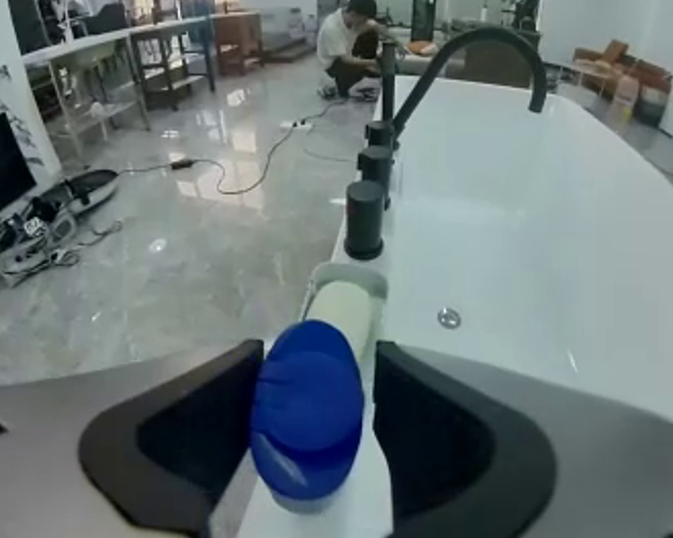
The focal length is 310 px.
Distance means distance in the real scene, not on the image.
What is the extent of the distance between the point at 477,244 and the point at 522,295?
25.1 cm

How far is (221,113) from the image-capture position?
7.242 feet

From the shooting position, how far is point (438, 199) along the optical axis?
1239mm

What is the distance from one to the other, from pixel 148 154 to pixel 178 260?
1.111 meters

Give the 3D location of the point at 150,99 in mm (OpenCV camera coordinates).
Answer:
(-1796, -1538, 2326)

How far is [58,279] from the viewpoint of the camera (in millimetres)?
1009

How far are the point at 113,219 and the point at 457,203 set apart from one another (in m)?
1.579

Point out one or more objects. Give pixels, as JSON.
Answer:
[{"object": "cap-up bottle", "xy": [305, 502]}]

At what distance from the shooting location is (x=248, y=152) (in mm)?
1715

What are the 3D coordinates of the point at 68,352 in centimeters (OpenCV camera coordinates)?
(-84.9, 32.0, 82.0)

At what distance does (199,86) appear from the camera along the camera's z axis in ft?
9.292

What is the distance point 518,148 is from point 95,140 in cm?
282.0

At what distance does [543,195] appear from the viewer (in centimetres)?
100.2

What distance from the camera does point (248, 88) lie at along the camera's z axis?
2.690 meters

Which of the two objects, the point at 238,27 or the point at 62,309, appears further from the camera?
the point at 238,27

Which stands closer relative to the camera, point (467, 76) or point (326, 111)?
point (467, 76)

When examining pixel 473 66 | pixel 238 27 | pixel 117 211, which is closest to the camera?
pixel 117 211

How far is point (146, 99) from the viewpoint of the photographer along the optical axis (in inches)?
90.01
